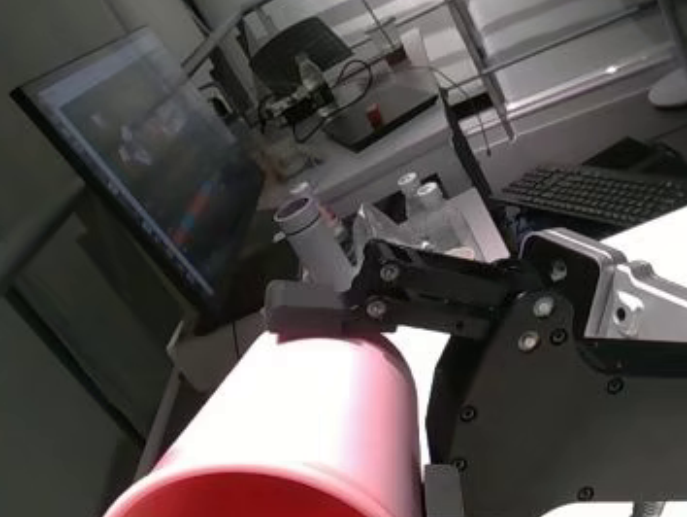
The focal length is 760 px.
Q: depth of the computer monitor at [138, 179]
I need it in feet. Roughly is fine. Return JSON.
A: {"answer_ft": 3}
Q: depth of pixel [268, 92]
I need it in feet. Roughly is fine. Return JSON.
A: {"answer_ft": 9}
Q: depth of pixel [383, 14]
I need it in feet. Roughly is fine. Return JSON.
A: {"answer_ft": 11}
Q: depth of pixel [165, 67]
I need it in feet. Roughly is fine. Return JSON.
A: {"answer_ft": 5}
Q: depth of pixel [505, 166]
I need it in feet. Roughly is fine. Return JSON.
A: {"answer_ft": 10}
